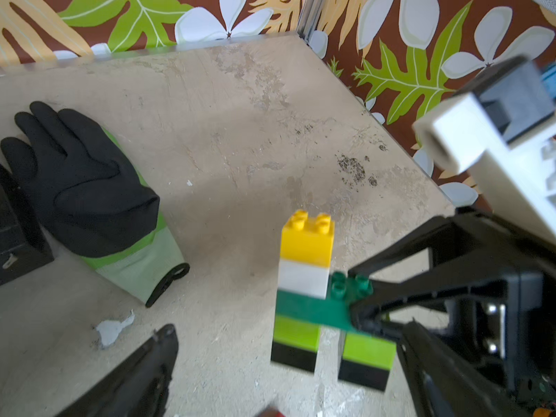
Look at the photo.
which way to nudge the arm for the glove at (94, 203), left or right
My answer: left.
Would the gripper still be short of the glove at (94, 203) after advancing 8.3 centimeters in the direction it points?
yes
